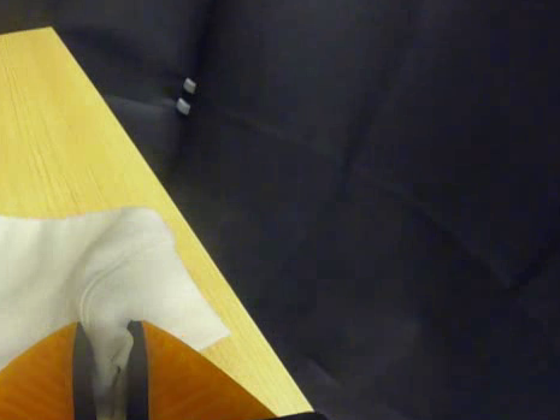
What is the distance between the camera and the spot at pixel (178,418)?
The photo places the spot at pixel (178,418) at a depth of 0.09 m.

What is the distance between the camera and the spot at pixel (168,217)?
The photo places the spot at pixel (168,217) at a depth of 0.25 m.

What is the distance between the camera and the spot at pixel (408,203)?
The photo places the spot at pixel (408,203) at a depth of 0.48 m.

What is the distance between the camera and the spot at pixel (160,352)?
The photo places the spot at pixel (160,352) at a depth of 0.12 m.

